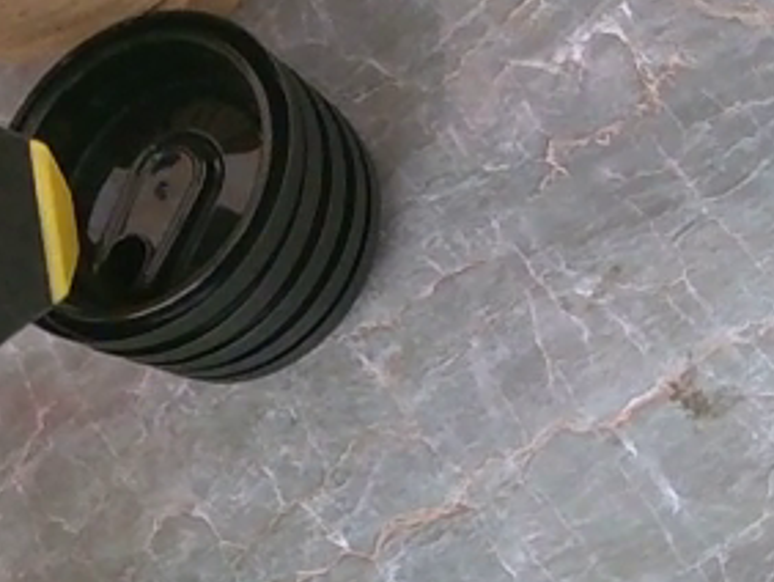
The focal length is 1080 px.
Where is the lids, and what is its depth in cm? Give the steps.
Pixel: (226, 220)
Endpoints: (175, 14), (226, 381)
Size in the image = √((226 - 175)² + (381 - 14)²) = 371 px
Real size ≈ 9.7 cm
Depth = focal length × real size / size in the image = 1080 × 9.7 / 371 = 28.2 cm
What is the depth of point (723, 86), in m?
0.273
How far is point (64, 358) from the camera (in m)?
0.354
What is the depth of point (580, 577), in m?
0.262
